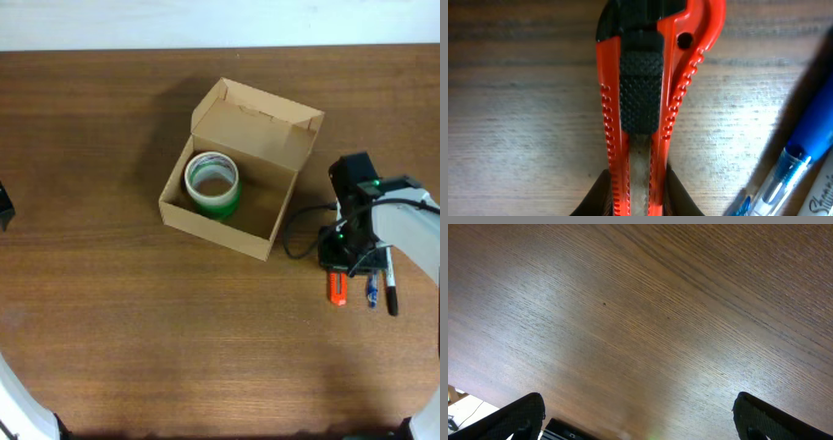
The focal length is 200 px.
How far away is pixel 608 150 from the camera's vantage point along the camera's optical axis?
0.07 meters

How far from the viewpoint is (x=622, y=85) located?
0.06 m

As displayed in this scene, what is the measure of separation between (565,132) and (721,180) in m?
0.08

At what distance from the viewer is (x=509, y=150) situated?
3.75 inches

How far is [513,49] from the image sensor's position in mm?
72

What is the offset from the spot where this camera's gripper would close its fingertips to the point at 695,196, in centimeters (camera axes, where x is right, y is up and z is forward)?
(3.0, -1.2, 0.8)

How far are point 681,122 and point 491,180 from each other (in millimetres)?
107

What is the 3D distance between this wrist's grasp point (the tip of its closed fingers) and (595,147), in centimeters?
2.6

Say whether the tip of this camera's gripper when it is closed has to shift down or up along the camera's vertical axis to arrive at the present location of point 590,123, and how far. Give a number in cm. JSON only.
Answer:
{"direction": "up", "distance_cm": 2.8}

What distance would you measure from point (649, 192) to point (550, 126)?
0.05 m

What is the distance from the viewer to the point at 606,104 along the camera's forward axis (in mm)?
68

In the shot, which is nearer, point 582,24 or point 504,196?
point 582,24

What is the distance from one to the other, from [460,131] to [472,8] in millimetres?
59

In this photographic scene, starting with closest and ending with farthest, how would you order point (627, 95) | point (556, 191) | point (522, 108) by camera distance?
point (627, 95)
point (522, 108)
point (556, 191)

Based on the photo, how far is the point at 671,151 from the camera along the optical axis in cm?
9.0

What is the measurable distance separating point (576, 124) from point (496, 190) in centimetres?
7.1

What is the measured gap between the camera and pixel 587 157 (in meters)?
0.09

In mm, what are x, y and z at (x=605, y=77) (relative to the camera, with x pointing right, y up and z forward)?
(-11, 10, 64)

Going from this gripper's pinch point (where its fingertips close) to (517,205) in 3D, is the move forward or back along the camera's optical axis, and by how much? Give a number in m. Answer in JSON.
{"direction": "forward", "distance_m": 0.020}

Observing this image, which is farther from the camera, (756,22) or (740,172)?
(740,172)

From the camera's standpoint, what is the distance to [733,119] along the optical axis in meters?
0.08

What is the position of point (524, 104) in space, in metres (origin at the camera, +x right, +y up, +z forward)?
(-0.049, 0.001, 0.083)

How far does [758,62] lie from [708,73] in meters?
0.02

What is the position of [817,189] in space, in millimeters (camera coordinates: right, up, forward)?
(81, -38, 88)

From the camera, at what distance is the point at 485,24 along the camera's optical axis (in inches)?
2.68

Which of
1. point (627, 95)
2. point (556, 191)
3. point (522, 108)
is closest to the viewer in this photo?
point (627, 95)

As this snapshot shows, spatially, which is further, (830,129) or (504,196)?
(504,196)
